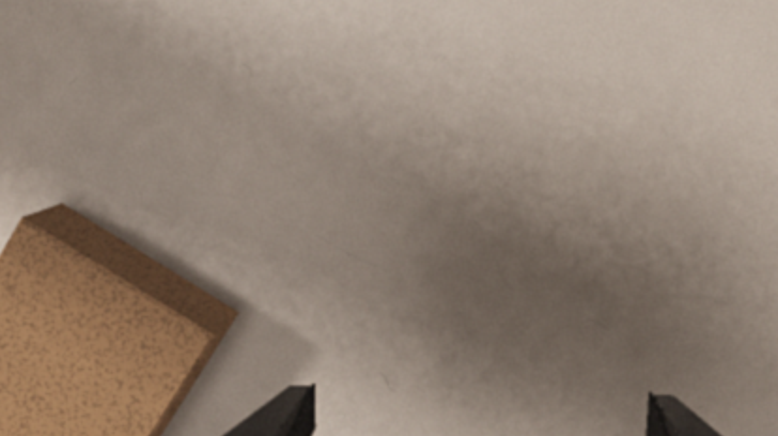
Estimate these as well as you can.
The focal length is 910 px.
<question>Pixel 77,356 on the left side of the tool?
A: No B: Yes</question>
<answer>B</answer>
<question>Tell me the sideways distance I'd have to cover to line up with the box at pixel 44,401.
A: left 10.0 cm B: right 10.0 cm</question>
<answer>A</answer>
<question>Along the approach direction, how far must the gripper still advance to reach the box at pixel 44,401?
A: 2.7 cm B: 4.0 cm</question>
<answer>B</answer>
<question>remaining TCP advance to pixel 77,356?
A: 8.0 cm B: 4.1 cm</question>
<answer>B</answer>
